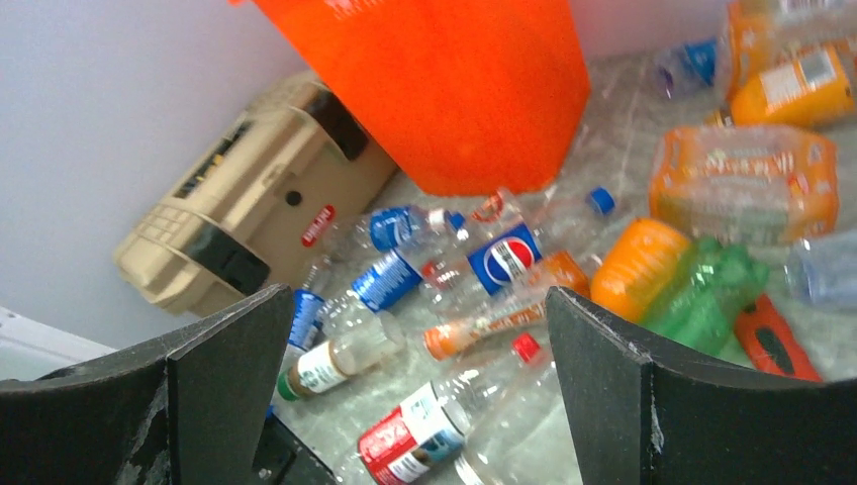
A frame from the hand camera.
> Which half of the photo would you search to find the orange juice bottle seen at (742, 187), left or right?
[a] left [b] right
[b] right
> To put a marker next to the Pepsi bottle seen at (474, 275) on the side farthest from the orange juice bottle seen at (742, 187), should it go on the right or left of the Pepsi bottle seen at (474, 275) in the photo?
[a] right [b] left
[b] left
